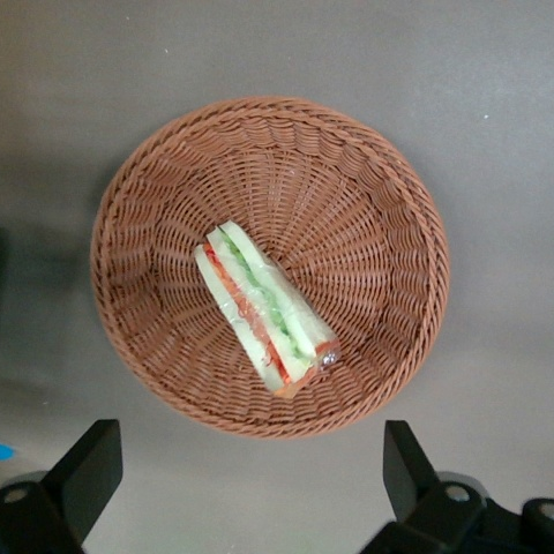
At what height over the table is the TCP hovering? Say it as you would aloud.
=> two hundred sixty-two millimetres
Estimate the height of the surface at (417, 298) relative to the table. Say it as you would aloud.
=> forty-one millimetres
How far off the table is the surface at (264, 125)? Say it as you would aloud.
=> forty millimetres
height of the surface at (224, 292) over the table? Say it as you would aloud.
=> seventy-one millimetres
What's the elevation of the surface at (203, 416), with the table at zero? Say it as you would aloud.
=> fifty-five millimetres
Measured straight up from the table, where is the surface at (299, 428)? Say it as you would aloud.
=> fifty-two millimetres
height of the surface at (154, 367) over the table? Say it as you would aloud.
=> forty-four millimetres
